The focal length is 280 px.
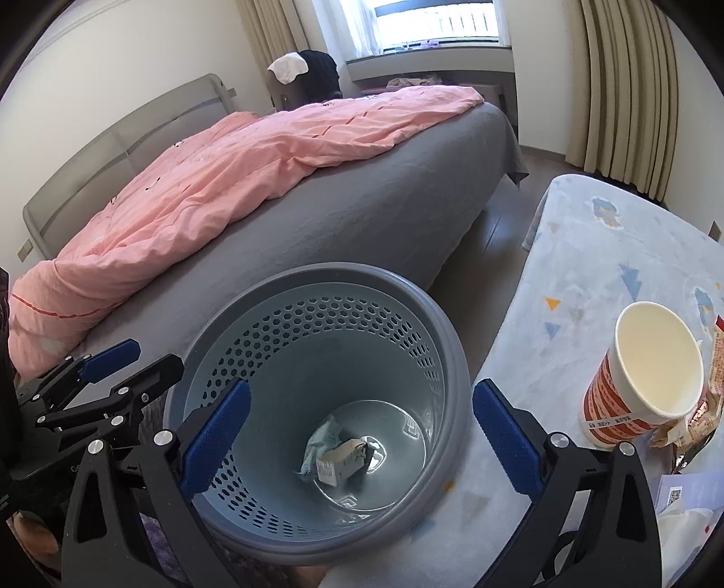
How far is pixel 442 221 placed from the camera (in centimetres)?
54.9

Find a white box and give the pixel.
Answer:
[679,493]

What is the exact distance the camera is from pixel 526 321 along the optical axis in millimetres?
201

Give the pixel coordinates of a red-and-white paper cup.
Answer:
(647, 376)

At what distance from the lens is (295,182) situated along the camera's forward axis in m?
0.397

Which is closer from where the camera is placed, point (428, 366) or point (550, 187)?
point (428, 366)

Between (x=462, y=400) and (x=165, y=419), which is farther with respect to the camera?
(x=165, y=419)

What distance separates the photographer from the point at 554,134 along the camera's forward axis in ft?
3.868

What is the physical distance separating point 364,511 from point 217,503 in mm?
235

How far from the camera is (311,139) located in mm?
383

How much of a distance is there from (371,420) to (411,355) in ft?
0.611

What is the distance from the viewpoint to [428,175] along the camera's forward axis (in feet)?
1.540

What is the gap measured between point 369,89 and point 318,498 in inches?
104.29

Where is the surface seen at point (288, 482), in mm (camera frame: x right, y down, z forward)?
(-103, 251, 321)

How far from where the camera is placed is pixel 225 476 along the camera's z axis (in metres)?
0.208

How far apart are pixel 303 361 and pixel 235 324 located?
110mm

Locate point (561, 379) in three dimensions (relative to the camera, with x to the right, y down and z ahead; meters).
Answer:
(0.146, 0.056, 0.161)

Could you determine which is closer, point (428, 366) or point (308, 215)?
point (428, 366)

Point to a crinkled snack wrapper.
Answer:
(711,394)

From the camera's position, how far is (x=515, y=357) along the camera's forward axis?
0.602 ft
